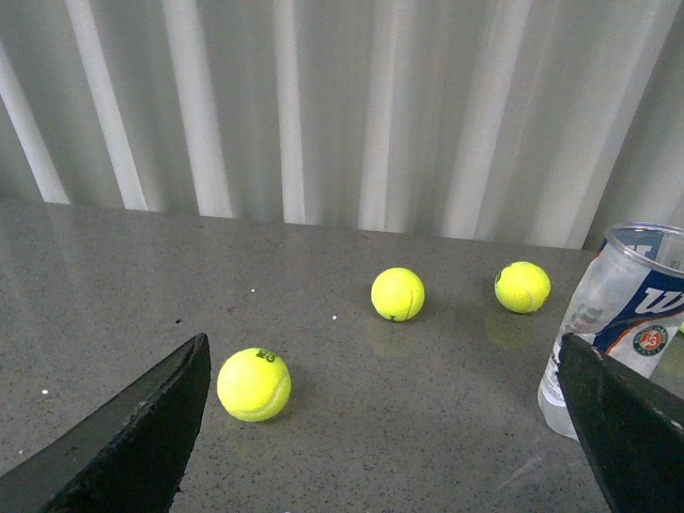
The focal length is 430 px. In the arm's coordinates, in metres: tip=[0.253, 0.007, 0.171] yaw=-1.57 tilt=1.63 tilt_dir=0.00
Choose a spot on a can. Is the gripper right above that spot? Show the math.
Can: pixel (620, 322)
Spot straight below the gripper: below the picture
Error right in the picture: about 0.217 m
Error up in the picture: about 0.196 m
Picture right, in the arm's axes = (cos(yaw), sin(yaw)) = (cos(-1.57), sin(-1.57)) = (0.001, -1.000)
Picture up, in the arm's axes = (-sin(yaw), cos(yaw)) = (1.000, 0.001)
Move = error right * picture right + error up * picture up = 0.217 * (0.001, -1.000) + 0.196 * (1.000, 0.001) = (0.196, -0.217) m
Goal = tip + move = (0.253, 0.007) + (0.196, -0.217) = (0.449, -0.210) m
Length of the move = sqrt(0.196^2 + (-0.217)^2) = 0.292 m
Lined up (within 0.02 m)? 0.292 >= 0.02, so no
